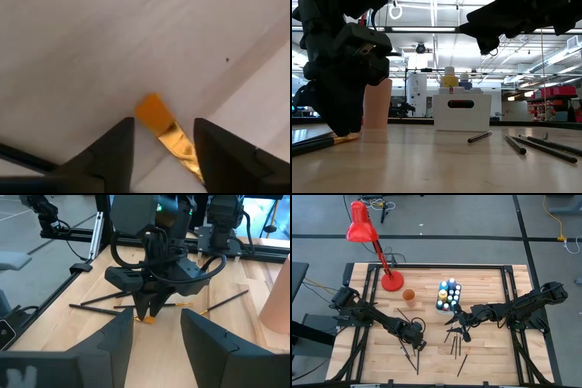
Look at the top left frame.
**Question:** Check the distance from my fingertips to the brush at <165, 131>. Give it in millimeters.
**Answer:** 5mm.

